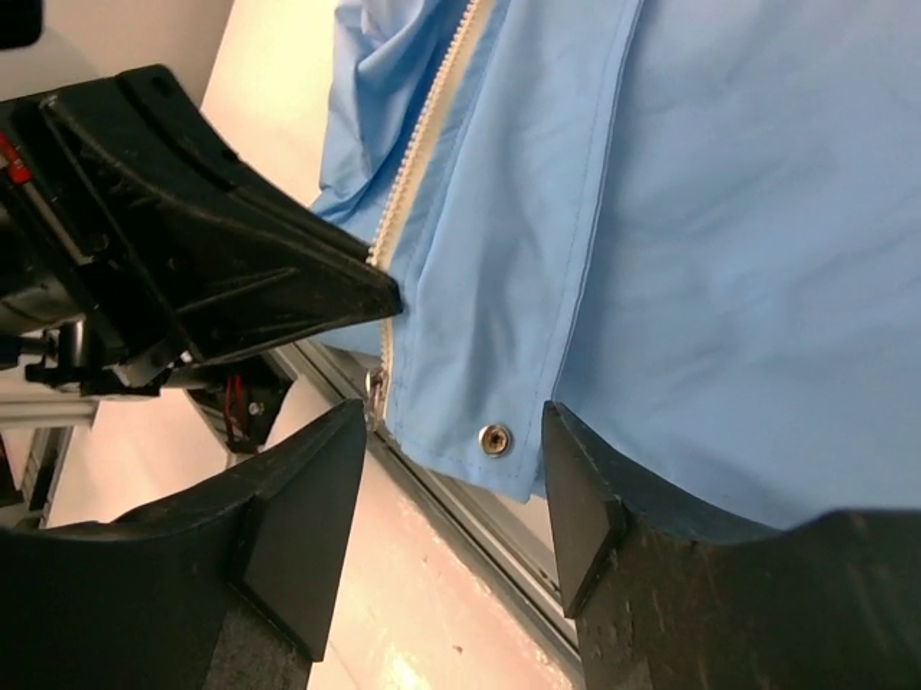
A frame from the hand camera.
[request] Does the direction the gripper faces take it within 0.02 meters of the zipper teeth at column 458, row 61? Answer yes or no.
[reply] no
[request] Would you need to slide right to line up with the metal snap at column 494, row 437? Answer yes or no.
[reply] yes
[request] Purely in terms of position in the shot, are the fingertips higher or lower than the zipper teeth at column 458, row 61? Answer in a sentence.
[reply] In the shot, the fingertips appear lower than the zipper teeth at column 458, row 61.
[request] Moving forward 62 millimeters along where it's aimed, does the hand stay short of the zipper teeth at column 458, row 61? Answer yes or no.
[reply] yes
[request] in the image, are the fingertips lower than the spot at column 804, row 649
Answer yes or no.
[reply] No.
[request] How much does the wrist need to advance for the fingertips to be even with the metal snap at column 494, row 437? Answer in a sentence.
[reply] The gripper's remaining advance to be level with the metal snap at column 494, row 437 is 17 millimeters.
